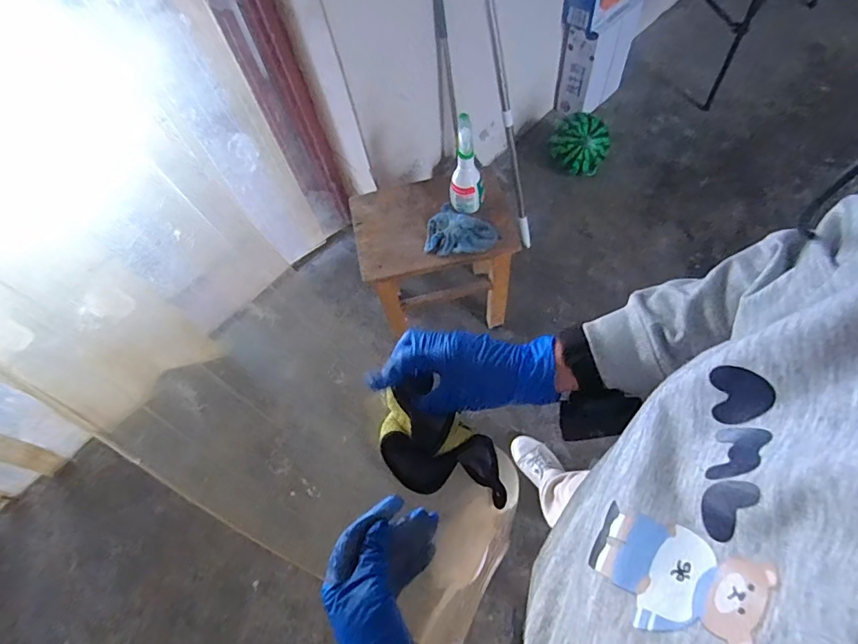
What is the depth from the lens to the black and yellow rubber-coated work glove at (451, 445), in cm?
46.9
